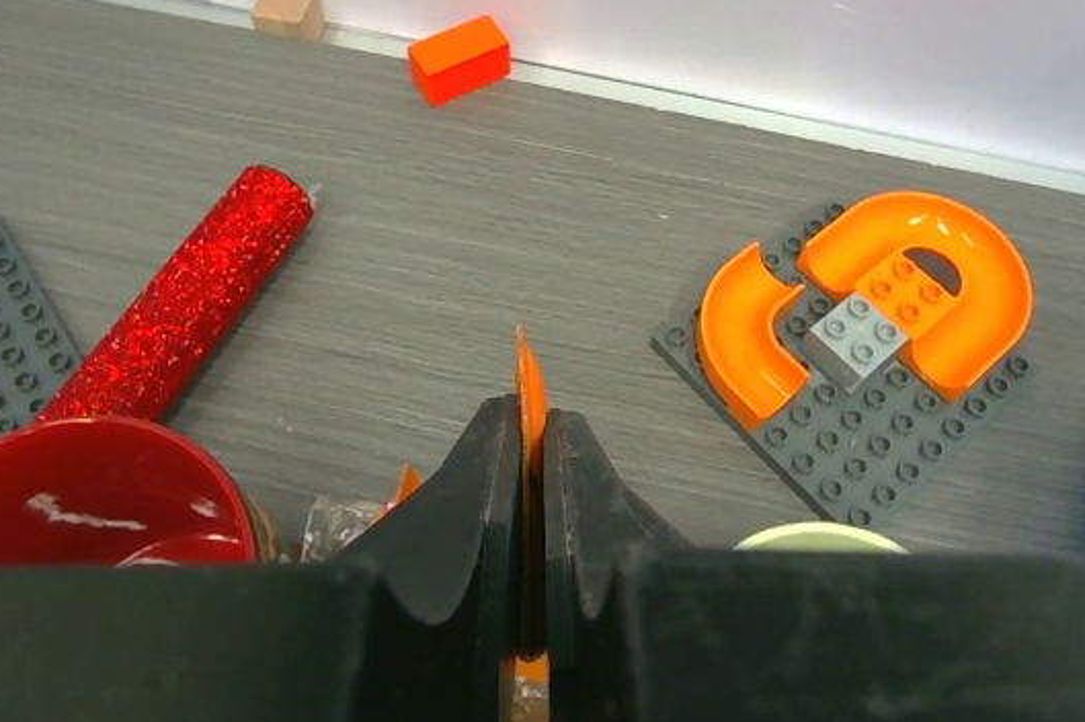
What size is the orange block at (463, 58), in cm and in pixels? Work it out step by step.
Real span ~ 5.5 cm
Opposite edges: (413, 79), (508, 40)
Span in pixels = sqrt((508 - 413)**2 + (79 - 40)**2) = 103 px
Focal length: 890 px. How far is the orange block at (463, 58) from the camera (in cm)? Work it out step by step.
Distance = focal length * real span / span in pixels = 890 * 5.5 / 103 = 47.5 cm
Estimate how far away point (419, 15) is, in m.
0.512
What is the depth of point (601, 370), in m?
0.412
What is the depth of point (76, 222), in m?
0.446
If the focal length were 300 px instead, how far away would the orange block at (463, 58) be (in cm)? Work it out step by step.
Distance = focal length * real span / span in pixels = 300 * 5.5 / 103 = 16.0 cm
